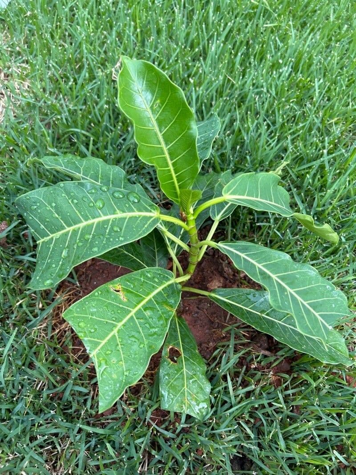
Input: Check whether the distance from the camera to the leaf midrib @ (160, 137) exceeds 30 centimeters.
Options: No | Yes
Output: Yes
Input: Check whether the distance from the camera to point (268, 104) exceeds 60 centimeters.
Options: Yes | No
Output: Yes
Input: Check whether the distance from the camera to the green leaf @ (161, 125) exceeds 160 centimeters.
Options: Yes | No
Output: No
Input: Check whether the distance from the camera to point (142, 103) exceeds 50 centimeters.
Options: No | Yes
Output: Yes
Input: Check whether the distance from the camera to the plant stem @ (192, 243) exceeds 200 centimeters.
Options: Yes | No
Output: No
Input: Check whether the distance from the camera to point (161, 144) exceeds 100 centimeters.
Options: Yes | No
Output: No
